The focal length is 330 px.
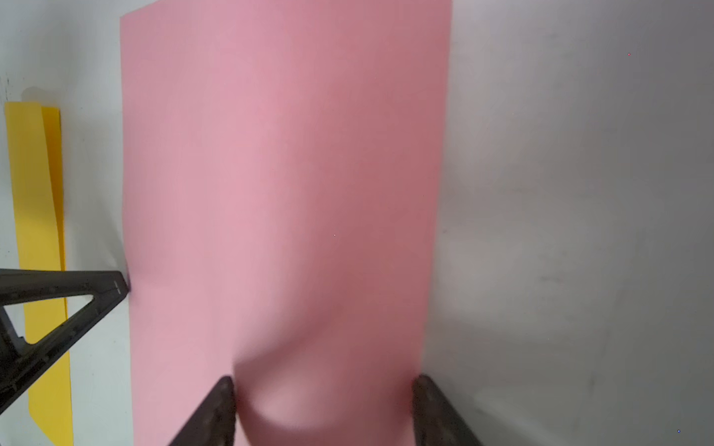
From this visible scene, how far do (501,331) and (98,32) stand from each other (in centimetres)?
23.6

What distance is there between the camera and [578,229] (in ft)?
0.259

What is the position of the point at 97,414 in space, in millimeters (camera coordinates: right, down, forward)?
(-196, 135, 238)

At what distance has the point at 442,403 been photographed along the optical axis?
3.41 inches

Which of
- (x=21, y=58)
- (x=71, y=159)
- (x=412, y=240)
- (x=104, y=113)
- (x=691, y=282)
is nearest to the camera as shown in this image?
(x=691, y=282)

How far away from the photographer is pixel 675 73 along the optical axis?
0.068m

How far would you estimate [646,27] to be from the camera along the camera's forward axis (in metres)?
0.068

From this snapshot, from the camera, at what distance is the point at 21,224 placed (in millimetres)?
283

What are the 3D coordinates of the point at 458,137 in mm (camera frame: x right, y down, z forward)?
(25, -20, 87)

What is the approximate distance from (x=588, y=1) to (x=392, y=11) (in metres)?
0.040

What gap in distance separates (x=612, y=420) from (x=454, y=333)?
3.5 cm

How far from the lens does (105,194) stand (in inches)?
7.40

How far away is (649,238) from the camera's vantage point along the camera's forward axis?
0.074m

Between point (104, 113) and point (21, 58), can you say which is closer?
point (104, 113)

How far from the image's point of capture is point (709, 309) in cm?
7.2

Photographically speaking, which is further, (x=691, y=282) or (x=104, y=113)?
(x=104, y=113)

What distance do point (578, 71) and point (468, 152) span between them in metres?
0.026

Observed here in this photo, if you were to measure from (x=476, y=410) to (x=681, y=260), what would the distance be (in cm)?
5.6

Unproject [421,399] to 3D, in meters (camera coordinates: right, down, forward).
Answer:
(0.016, 0.042, 0.091)

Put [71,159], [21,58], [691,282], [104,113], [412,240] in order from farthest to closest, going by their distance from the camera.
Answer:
[21,58] > [71,159] > [104,113] > [412,240] > [691,282]

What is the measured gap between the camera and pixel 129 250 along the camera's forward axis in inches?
7.00

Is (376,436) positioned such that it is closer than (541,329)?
No

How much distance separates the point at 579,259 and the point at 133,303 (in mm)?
210
